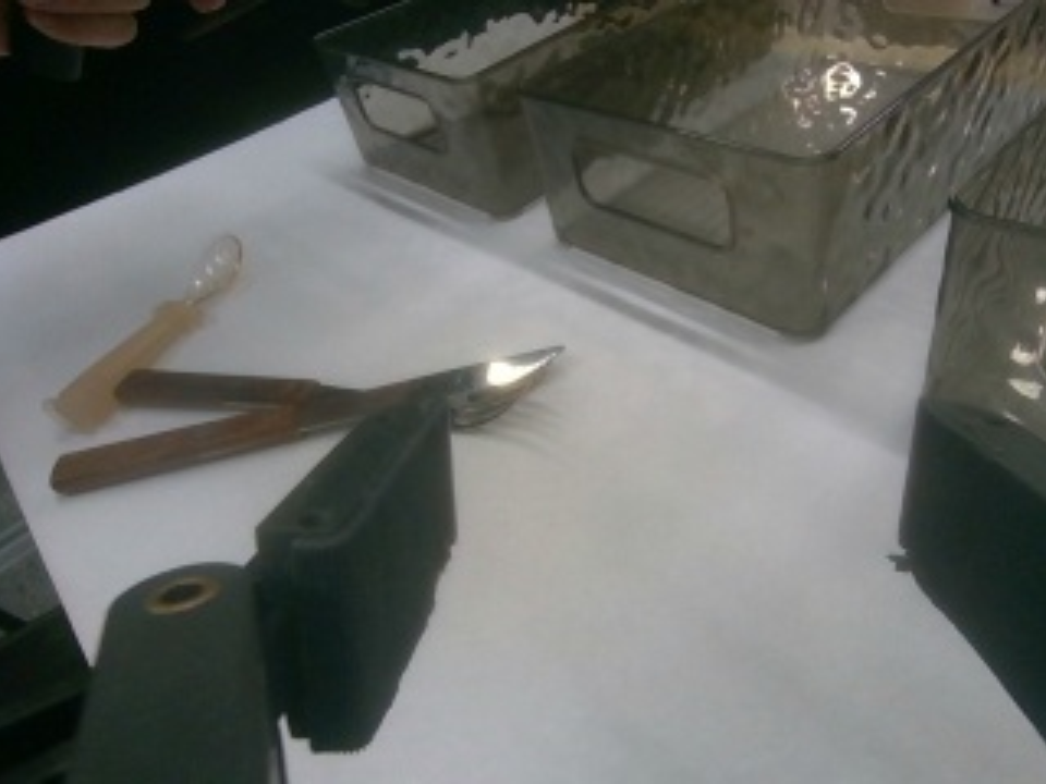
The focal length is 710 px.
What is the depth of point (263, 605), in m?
0.065
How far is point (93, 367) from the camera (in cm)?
32.0
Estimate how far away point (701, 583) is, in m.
0.208
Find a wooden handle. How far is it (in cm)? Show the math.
Location: (83, 403)
Edges: (67, 423), (184, 305)
Size in pixels = sqrt((184 - 67)^2 + (423 - 305)^2) = 166 px
Real size: about 7.6 cm
Distance = focal length * real size / size in pixels = 710 * 7.6 / 166 = 32.5 cm
